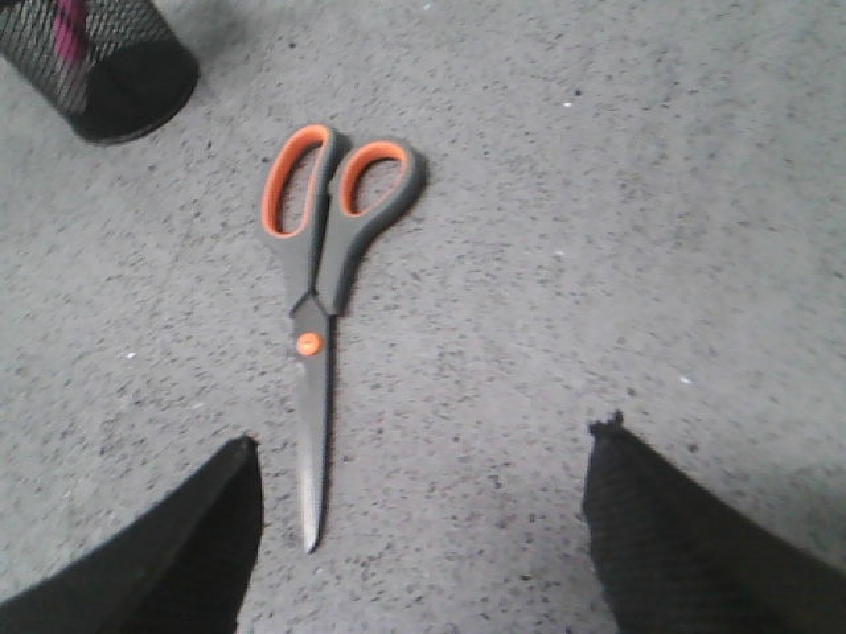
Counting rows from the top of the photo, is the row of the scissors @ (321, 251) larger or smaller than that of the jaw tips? Smaller
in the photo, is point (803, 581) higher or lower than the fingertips Lower
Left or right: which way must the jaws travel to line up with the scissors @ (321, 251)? Left
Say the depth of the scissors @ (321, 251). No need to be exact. 29 centimeters
